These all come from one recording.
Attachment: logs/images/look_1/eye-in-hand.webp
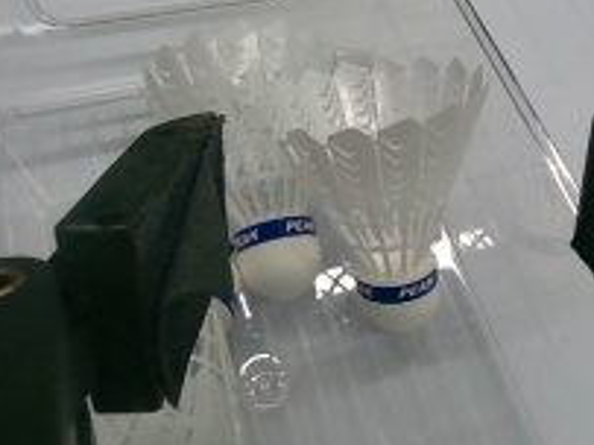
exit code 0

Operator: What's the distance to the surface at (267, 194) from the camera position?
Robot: Estimated at 7.6 inches.
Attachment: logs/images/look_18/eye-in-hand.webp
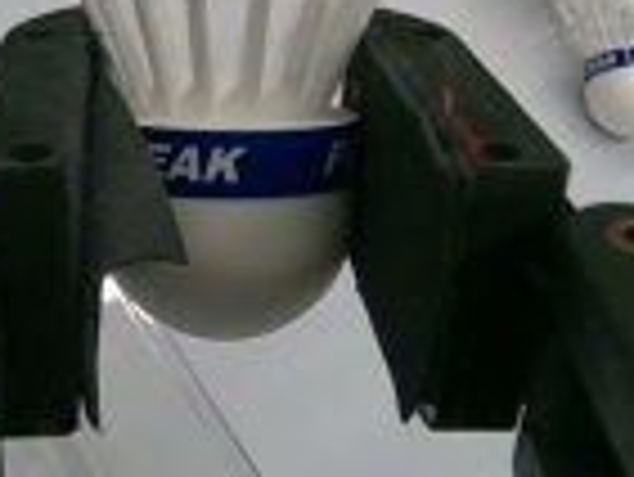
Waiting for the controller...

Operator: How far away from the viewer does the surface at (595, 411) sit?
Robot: The depth is 3.1 inches.
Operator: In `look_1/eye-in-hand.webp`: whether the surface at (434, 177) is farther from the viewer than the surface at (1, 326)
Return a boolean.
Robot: True
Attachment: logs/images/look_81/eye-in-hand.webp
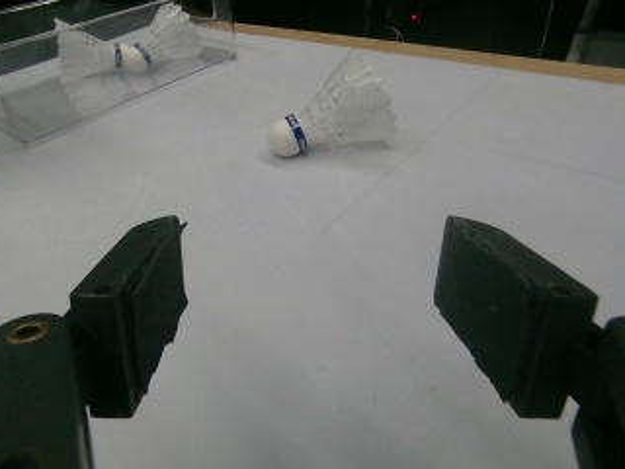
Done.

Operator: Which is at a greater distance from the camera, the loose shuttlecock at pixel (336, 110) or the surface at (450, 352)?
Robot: The farther one is the loose shuttlecock at pixel (336, 110).
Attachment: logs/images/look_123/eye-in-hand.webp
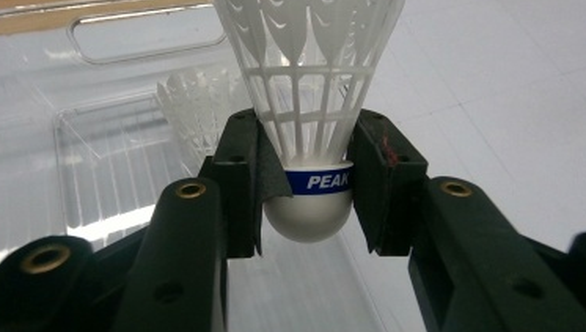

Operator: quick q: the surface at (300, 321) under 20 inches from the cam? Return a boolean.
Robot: True
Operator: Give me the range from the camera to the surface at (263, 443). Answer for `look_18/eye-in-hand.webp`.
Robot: Roughly 9.3 inches.
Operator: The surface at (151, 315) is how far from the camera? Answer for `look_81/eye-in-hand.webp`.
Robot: I'd estimate 2.9 inches.
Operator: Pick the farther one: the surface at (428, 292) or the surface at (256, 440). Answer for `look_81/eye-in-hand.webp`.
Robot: The surface at (428, 292), by depth.
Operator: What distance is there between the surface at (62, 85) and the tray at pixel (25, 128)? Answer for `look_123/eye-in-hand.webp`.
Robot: Looks like 1.5 inches.
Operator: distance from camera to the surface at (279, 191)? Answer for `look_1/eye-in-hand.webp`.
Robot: About 7.6 inches from the camera.
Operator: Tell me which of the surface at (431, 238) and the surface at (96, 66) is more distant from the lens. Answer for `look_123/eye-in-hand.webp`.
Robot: The surface at (96, 66), it's more distant.
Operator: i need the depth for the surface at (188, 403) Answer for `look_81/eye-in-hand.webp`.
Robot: It's roughly 6.1 inches from the lens.
